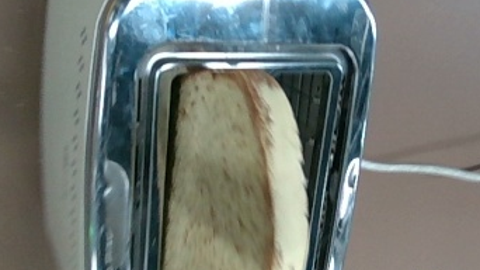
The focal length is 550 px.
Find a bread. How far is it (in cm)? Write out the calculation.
Position in the image: (229, 197)
Edge pixels: (168, 192), (307, 201)
Apparent span = sqrt((307 - 168)^2 + (201 - 192)^2) = 139 px
Physical span ≈ 6.8 cm
Depth = focal length * physical span / apparent span = 550 * 6.8 / 139 = 26.9 cm
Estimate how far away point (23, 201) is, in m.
0.40
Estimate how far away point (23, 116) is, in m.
0.39
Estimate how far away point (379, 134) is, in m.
0.57
